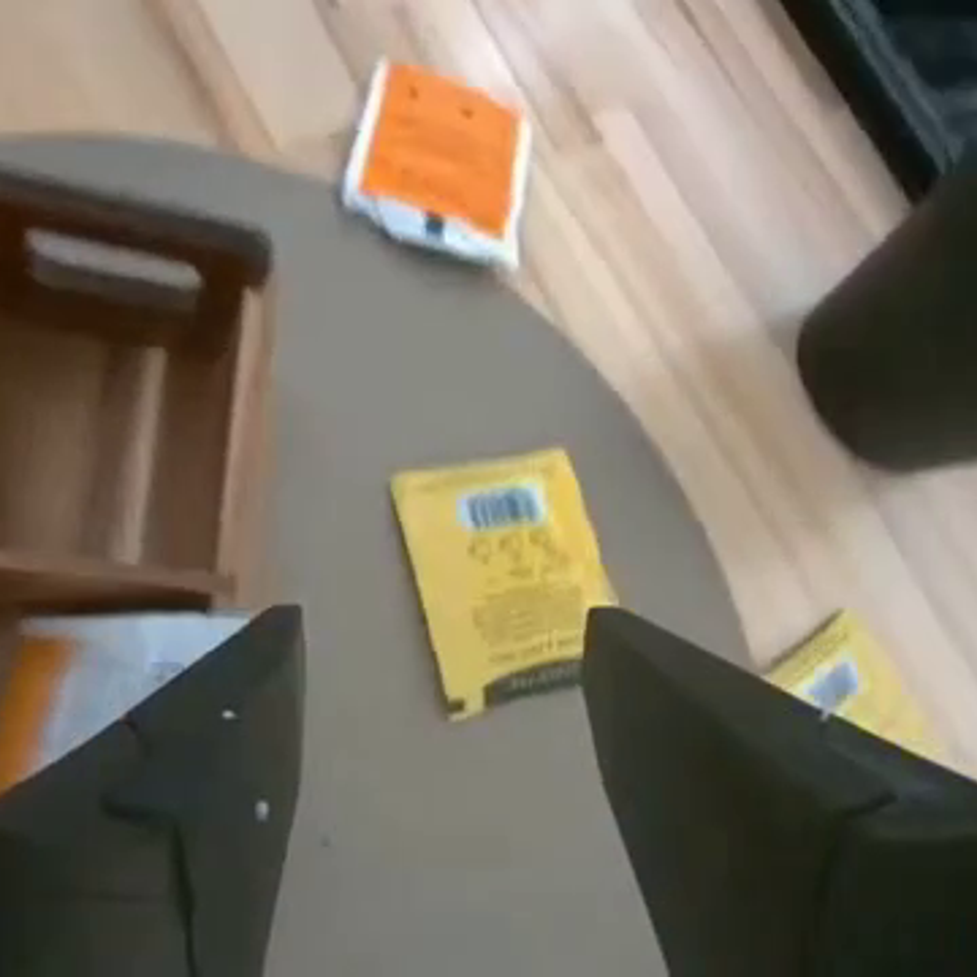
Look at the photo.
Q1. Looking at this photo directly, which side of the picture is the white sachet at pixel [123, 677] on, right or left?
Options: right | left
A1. left

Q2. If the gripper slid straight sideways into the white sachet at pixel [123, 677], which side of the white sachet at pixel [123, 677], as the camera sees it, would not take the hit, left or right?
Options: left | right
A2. left

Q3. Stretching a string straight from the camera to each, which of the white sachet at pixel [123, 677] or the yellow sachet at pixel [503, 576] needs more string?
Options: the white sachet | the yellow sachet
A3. the yellow sachet

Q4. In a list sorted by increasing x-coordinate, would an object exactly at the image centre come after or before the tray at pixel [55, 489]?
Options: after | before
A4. after

